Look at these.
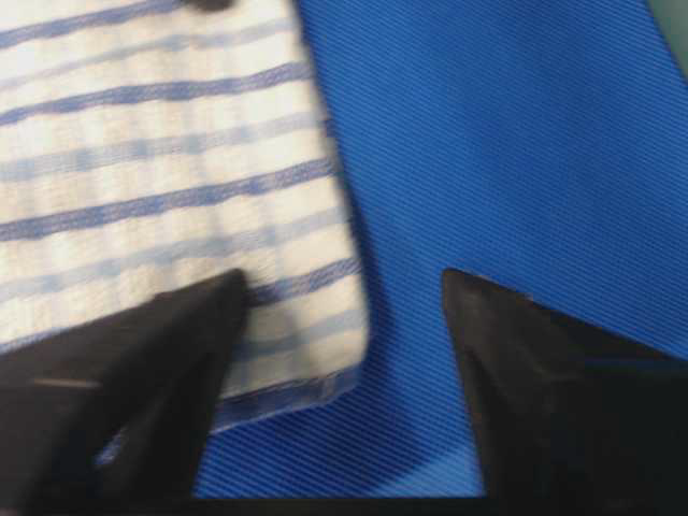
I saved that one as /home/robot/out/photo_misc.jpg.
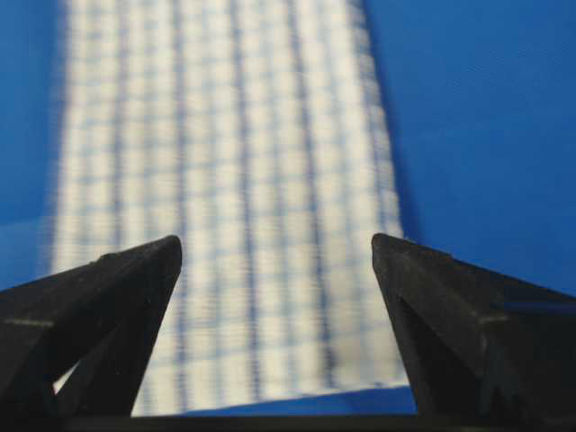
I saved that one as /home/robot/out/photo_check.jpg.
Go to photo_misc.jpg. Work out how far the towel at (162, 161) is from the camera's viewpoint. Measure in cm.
16.1 cm.

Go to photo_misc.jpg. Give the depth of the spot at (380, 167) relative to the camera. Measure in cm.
The spot at (380, 167) sits about 17.5 cm away.

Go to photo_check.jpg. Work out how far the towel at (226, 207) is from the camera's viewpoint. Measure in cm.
Close to 23.1 cm.

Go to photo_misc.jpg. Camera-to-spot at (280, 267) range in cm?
It's about 16.0 cm away.

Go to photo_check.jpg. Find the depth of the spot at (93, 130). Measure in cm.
25.2 cm, roughly.

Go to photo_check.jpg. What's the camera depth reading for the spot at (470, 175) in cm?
I'd estimate 22.5 cm.

